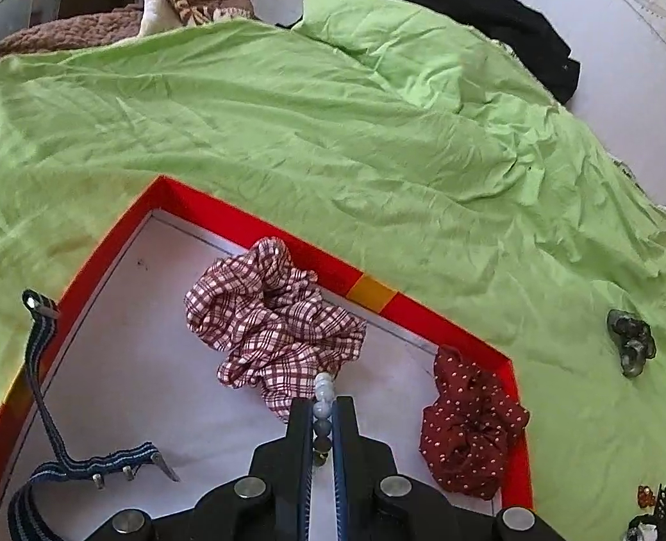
Give me the depth of the spot at pixel (238, 36). Answer in a sentence.
It's roughly 38.1 cm from the lens.
Give me the depth of the spot at pixel (270, 305). Answer in a sentence.
It's roughly 18.1 cm from the lens.
Give me the depth of the spot at pixel (414, 335). Answer in a sentence.
It's roughly 25.1 cm from the lens.
Give me the depth of the spot at pixel (118, 280). Answer in a sentence.
It's roughly 17.1 cm from the lens.
